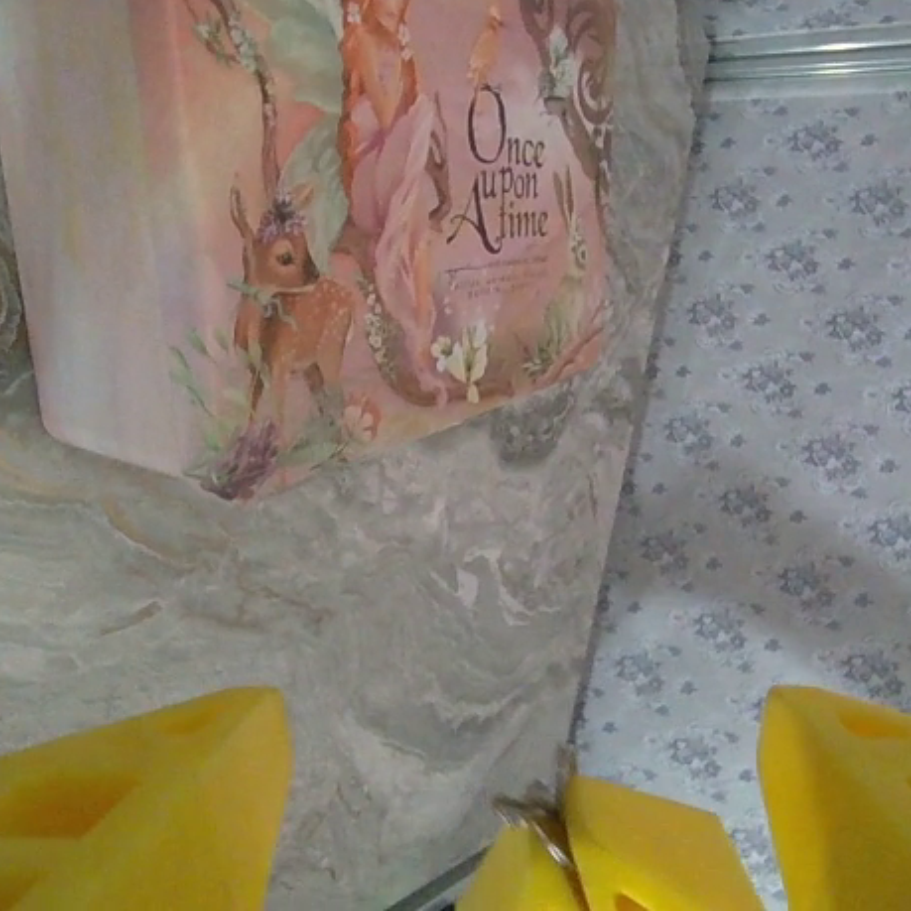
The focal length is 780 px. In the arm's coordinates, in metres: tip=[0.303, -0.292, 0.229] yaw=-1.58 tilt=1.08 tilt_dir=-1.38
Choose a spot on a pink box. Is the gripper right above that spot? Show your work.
Pink box: pixel (344, 195)
Going straight down, the gripper lands: left of the picture
Error right in the picture ≈ 0.114 m
Error up in the picture ≈ 0.066 m
Picture right, in the arm's axes = (cos(yaw), sin(yaw)) = (cos(-1.58), sin(-1.58)) = (-0.009, -1.000)
Picture up, in the arm's axes = (-sin(yaw), cos(yaw)) = (1.000, -0.009)
Move = error right × picture right + error up × picture up = 0.114 × (-0.009, -1.000) + 0.066 × (1.000, -0.009) = (0.065, -0.115) m
New position = tip + move = (0.303, -0.292) + (0.065, -0.115) = (0.368, -0.407) m
Distance to move = √(0.065² + (-0.115)²) = 0.132 m
Lined up (within 0.02 m)? 0.132 ≥ 0.02, so no
